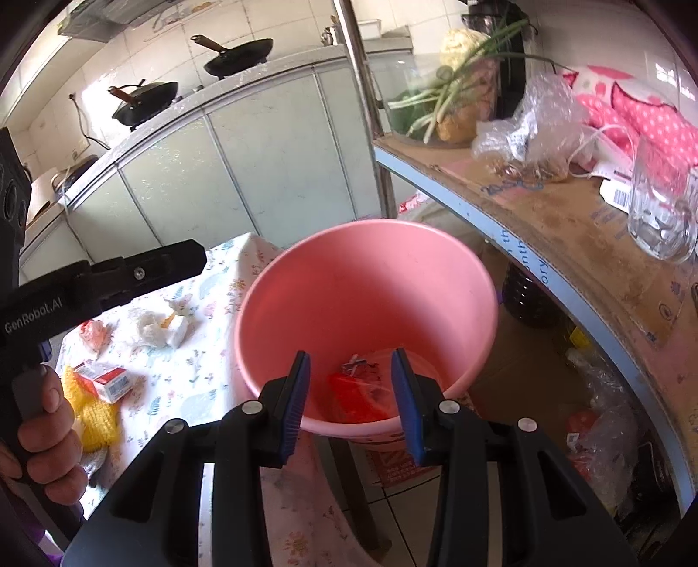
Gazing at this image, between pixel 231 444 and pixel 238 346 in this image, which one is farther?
pixel 238 346

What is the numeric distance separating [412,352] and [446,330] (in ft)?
0.35

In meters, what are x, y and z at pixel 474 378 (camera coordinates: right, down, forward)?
(0.078, 0.057, 0.149)

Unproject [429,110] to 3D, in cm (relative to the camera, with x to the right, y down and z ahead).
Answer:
(11.8, -26.4, 32.3)

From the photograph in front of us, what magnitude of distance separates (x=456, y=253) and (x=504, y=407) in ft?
1.21

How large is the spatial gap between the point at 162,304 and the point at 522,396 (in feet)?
2.02

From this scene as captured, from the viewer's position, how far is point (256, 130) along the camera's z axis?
764 mm

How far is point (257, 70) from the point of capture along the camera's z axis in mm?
618

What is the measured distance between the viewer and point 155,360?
0.786 ft

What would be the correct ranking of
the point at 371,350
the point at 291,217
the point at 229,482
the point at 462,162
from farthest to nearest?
1. the point at 291,217
2. the point at 371,350
3. the point at 462,162
4. the point at 229,482

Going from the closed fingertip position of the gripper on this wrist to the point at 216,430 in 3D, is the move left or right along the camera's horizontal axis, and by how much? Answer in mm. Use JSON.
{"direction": "left", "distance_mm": 44}

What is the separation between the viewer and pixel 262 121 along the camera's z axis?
751 mm

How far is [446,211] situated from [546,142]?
0.32m

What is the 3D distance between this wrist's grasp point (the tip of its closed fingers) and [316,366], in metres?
0.23

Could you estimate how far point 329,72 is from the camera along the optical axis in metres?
0.70

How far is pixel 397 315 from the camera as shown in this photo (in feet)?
1.20

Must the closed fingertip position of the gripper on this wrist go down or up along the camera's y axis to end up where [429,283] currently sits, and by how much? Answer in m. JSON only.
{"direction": "up", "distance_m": 0.041}

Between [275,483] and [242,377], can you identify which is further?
[242,377]

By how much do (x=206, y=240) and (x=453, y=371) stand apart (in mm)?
1003

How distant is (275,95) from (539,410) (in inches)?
43.85

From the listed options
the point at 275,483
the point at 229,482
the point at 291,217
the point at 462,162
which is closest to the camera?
the point at 229,482

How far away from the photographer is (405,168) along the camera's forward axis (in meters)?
0.39

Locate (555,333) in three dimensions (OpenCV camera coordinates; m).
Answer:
(0.455, 0.101, 0.463)

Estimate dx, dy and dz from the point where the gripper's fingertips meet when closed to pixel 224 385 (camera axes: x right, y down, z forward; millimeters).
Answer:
(-101, 41, 59)

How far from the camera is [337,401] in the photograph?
0.35 m

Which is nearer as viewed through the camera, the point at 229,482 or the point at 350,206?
the point at 229,482

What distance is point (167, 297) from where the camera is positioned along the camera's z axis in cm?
31.2
